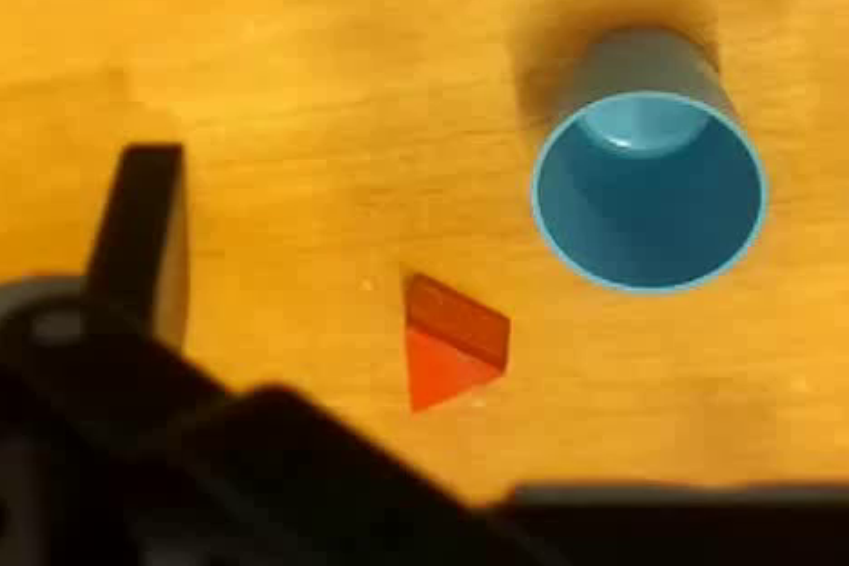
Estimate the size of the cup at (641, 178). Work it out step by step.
True size: about 9.2 cm
Edges: (580, 61), (696, 283)
Size in the image = sqrt((696 - 580)^2 + (283 - 61)^2) = 250 px
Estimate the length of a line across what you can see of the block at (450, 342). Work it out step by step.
True size: about 4.5 cm
Edges: (405, 342), (508, 342)
Size in the image = 508 - 405 = 103 px
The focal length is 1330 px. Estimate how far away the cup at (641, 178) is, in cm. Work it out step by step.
Distance from the camera = focal length * true size / size in the image = 1330 * 9.2 / 250 = 48.9 cm
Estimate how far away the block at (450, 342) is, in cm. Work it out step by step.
Distance from the camera = focal length * true size / size in the image = 1330 * 4.5 / 103 = 58.1 cm
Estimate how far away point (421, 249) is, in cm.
57.8
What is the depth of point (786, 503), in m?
0.098
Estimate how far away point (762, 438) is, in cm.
58.3
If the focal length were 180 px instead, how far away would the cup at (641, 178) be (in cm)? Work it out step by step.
Distance from the camera = focal length * true size / size in the image = 180 * 9.2 / 250 = 6.6 cm
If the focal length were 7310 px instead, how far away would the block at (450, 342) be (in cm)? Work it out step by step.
Distance from the camera = focal length * true size / size in the image = 7310 * 4.5 / 103 = 319.4 cm
